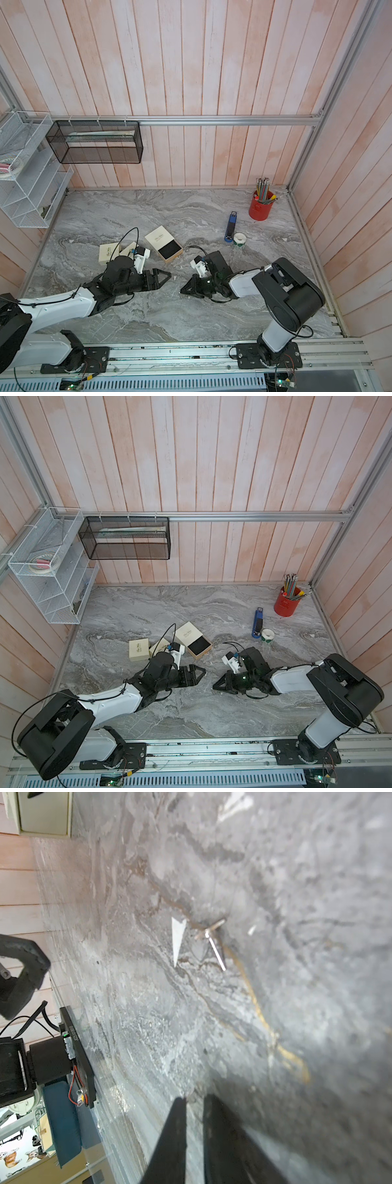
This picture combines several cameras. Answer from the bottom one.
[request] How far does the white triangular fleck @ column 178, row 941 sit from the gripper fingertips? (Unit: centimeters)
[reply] approx. 6.4 cm
